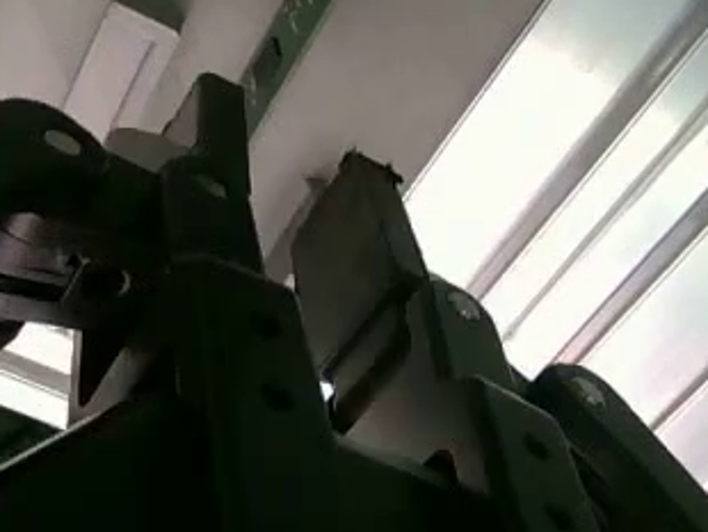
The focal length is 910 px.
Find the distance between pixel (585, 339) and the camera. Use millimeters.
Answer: 286
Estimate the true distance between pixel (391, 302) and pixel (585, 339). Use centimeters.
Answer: 17.0
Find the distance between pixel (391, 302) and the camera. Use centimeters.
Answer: 12.9
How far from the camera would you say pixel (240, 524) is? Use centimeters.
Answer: 7.0
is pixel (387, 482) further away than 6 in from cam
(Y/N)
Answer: N
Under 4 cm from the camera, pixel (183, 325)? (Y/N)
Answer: N
